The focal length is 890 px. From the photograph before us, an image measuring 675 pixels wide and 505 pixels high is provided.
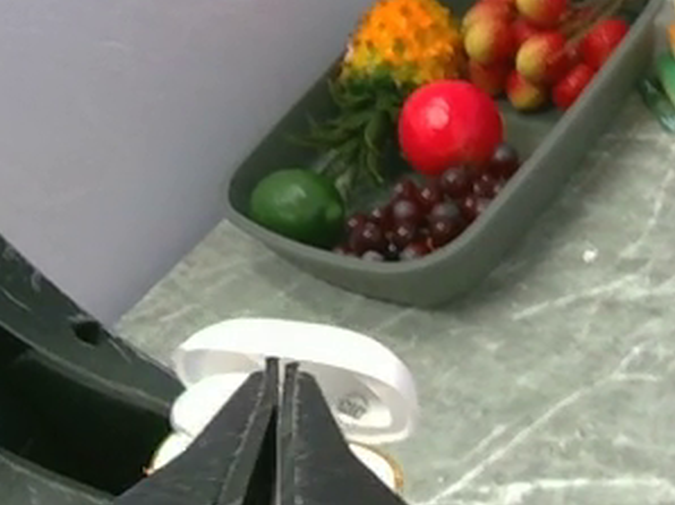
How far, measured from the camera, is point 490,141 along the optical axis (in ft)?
2.185

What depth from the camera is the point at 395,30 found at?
2.397 feet

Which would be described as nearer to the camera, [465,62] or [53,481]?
[53,481]

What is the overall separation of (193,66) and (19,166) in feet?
0.583

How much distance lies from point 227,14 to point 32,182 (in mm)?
227

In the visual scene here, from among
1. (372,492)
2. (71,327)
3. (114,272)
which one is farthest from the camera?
(114,272)

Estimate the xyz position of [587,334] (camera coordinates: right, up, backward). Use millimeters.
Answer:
(158, -52, -567)

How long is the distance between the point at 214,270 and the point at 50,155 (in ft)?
0.542

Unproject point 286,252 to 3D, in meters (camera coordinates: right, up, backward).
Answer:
(-0.039, 0.000, -0.670)

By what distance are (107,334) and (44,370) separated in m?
0.017

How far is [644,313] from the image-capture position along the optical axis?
0.562 m

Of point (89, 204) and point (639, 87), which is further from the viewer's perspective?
point (89, 204)

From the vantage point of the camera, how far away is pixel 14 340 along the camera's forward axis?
0.205m

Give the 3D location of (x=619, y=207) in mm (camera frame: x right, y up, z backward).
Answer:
(197, 31, -631)

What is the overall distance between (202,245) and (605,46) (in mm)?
374

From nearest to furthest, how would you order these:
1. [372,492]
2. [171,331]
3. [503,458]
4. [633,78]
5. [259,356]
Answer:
1. [372,492]
2. [259,356]
3. [503,458]
4. [633,78]
5. [171,331]

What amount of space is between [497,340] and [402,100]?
9.09 inches

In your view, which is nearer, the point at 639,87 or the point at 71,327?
the point at 71,327

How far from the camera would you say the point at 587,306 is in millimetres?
583

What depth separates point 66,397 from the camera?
20.8 centimetres

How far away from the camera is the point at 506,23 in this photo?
0.715 metres

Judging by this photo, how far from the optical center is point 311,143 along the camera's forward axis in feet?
2.465

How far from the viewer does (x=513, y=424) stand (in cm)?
54.3
